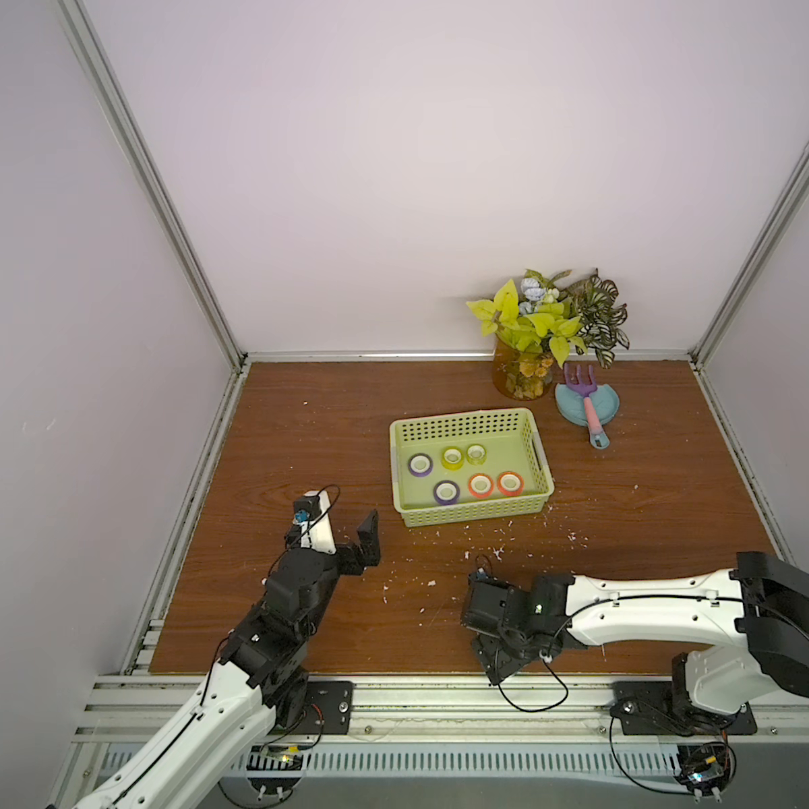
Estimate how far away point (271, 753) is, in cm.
72.3
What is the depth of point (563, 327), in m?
0.945
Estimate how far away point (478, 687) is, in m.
0.784
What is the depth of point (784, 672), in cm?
42.5
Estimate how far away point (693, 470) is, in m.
1.026
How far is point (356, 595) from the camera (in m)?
0.865
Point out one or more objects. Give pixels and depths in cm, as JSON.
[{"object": "yellow tape roll", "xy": [452, 457], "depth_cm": 103.3}, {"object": "purple pink toy rake", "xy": [587, 386], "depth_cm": 116.6}, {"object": "green perforated storage basket", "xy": [445, 470], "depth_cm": 102.0}, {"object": "amber vase with flowers", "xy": [534, 322], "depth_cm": 93.5}]
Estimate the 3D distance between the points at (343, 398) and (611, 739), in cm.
82.9
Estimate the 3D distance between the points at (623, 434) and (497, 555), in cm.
40.9
